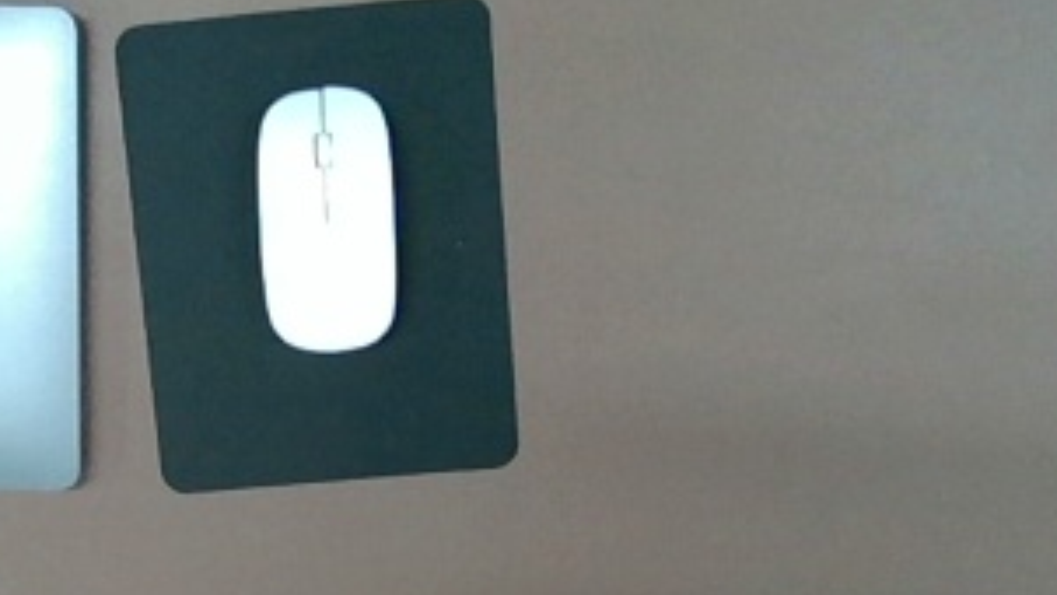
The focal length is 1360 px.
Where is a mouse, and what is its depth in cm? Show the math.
Location: (320, 138)
Edges: (321, 89), (332, 351)
Apparent size = sqrt((332 - 321)^2 + (351 - 89)^2) = 262 px
Real size: about 11.3 cm
Distance = focal length * real size / apparent size = 1360 * 11.3 / 262 = 58.7 cm
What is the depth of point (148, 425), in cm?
62.3
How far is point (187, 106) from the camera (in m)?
0.596
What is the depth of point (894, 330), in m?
0.608
